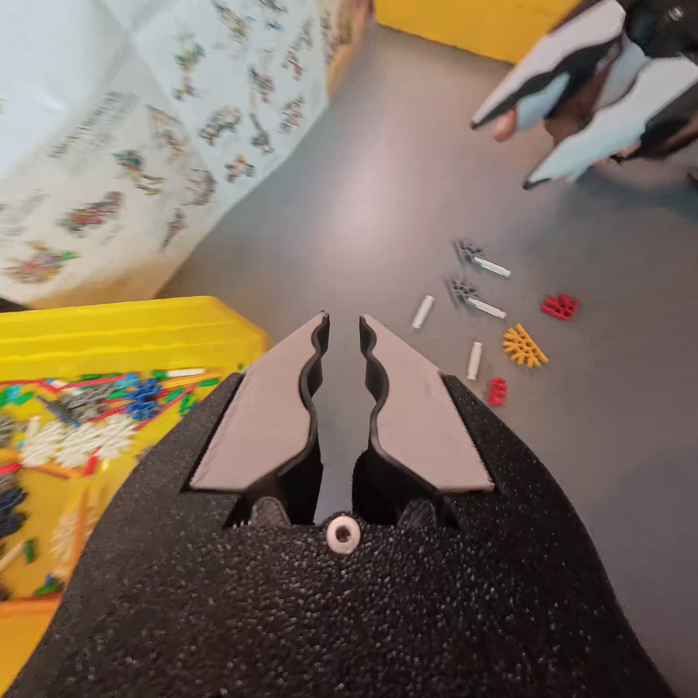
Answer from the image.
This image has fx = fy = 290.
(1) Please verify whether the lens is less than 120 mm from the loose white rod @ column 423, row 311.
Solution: nope
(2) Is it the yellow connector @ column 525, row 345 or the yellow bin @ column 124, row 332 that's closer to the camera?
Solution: the yellow bin
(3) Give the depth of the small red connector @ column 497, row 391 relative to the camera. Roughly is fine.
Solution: ~235 mm
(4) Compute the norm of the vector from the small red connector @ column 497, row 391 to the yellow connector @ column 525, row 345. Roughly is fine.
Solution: ~51 mm
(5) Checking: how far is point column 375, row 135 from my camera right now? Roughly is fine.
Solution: ~345 mm
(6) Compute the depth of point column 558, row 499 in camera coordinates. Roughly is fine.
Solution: ~62 mm
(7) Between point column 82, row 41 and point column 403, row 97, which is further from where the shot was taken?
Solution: point column 403, row 97
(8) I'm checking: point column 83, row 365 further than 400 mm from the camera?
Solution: nope
